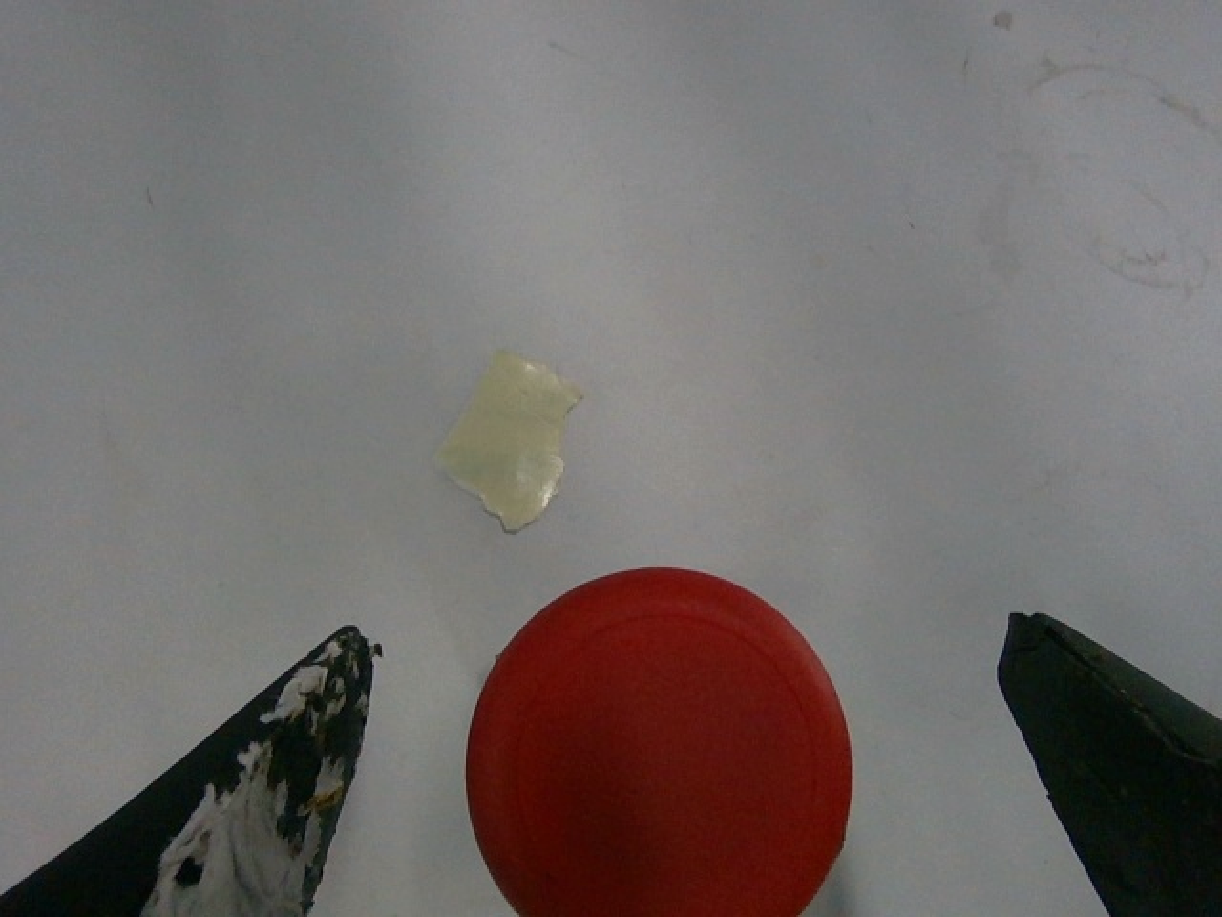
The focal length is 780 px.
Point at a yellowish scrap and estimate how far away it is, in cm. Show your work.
Position in the image: (510, 440)
Endpoints: (480, 501), (553, 373)
Apparent size = √((553 - 480)² + (501 - 373)²) = 147 px
Real size ≈ 2.9 cm
Depth = focal length × real size / apparent size = 780 × 2.9 / 147 = 15.4 cm
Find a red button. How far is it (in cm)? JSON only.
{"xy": [659, 747], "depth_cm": 7.3}
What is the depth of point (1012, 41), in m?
0.191
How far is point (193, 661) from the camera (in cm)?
13.6
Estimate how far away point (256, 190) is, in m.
0.159
